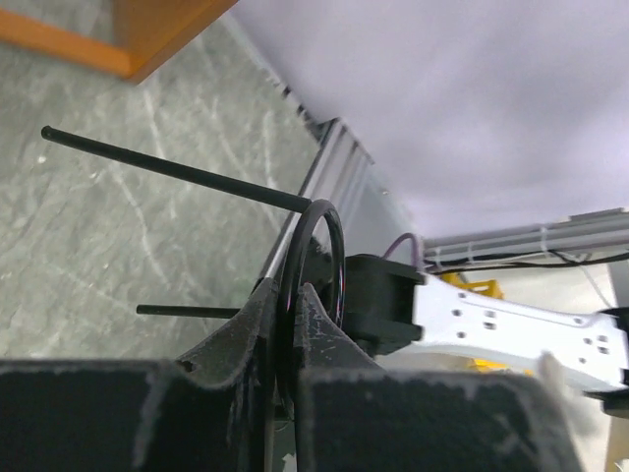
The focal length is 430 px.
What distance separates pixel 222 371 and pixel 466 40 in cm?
47.9

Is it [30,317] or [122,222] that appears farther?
[122,222]

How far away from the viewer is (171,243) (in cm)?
36.3

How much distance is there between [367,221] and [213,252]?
27.2cm

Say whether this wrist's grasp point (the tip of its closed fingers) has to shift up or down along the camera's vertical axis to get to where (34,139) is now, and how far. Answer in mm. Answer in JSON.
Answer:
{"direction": "up", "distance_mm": 87}

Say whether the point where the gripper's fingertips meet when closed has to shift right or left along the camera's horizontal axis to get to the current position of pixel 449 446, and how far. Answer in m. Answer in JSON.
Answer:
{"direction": "right", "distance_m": 0.019}

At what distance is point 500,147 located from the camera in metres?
0.543

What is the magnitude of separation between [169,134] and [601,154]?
489mm

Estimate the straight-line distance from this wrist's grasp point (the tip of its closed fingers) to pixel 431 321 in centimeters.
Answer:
22.7

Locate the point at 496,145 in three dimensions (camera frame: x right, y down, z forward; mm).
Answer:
(232, -116, 543)

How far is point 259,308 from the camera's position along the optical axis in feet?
0.365

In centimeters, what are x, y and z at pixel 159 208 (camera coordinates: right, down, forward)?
(-13.2, -2.3, 36.0)

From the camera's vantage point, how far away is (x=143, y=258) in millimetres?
342

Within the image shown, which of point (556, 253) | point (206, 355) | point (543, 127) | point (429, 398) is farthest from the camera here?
point (556, 253)

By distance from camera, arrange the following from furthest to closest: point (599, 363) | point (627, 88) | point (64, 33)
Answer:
point (627, 88) → point (599, 363) → point (64, 33)

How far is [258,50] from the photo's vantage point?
1.709ft

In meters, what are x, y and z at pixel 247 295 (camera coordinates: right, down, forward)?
(-0.067, 0.059, 0.418)

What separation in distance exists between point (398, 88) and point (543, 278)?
0.404 metres

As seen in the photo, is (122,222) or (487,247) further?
(487,247)

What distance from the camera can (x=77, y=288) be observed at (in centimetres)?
29.9

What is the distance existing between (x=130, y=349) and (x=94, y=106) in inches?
7.57

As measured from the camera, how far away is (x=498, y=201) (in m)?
0.616

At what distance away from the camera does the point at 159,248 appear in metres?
0.354

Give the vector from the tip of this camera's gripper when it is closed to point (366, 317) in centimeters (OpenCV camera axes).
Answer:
(4.9, 4.5, 18.2)

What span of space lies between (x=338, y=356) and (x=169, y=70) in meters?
0.385

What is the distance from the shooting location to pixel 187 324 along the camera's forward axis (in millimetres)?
362
